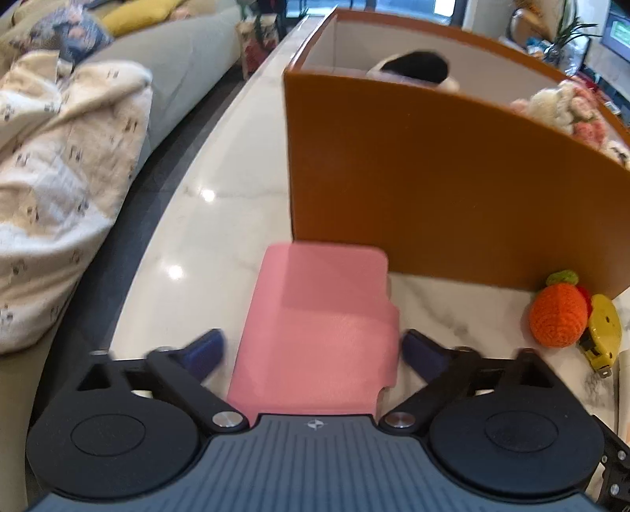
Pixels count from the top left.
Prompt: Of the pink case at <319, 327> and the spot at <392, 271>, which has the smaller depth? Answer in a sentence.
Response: Comparing the pink case at <319, 327> with the spot at <392, 271>, the nearer to the camera is the pink case at <319, 327>.

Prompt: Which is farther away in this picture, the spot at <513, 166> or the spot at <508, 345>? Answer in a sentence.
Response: Checking the spot at <513, 166> against the spot at <508, 345>, the farther from the camera turns out to be the spot at <508, 345>.

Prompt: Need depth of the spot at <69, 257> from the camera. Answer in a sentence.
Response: The z-distance from the camera to the spot at <69, 257> is 359 millimeters.

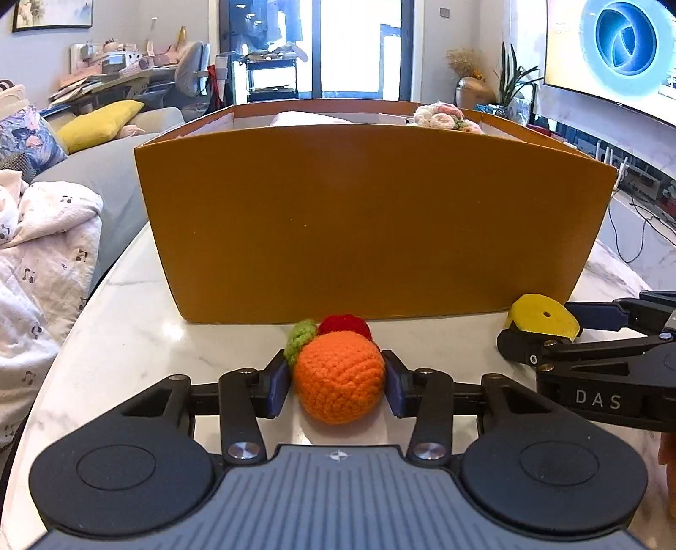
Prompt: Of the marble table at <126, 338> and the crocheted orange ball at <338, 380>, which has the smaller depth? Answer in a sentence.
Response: Comparing the marble table at <126, 338> with the crocheted orange ball at <338, 380>, the nearer to the camera is the crocheted orange ball.

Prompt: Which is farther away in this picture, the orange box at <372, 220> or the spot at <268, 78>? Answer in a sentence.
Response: Checking the orange box at <372, 220> against the spot at <268, 78>, the farther from the camera turns out to be the spot at <268, 78>.

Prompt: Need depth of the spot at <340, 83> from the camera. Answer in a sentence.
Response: The z-distance from the camera to the spot at <340, 83> is 2278 millimeters.

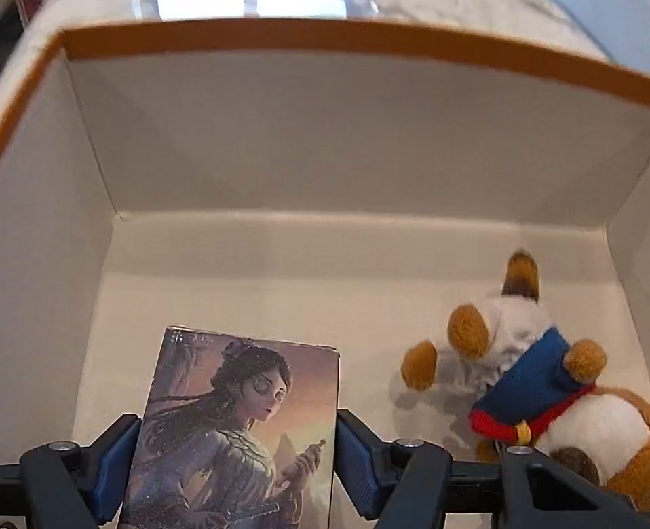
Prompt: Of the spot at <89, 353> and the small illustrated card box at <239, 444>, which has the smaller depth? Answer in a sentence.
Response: Comparing the spot at <89, 353> with the small illustrated card box at <239, 444>, the nearer to the camera is the small illustrated card box at <239, 444>.

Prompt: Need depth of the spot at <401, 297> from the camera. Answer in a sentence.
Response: The z-distance from the camera to the spot at <401, 297> is 216 millimeters.

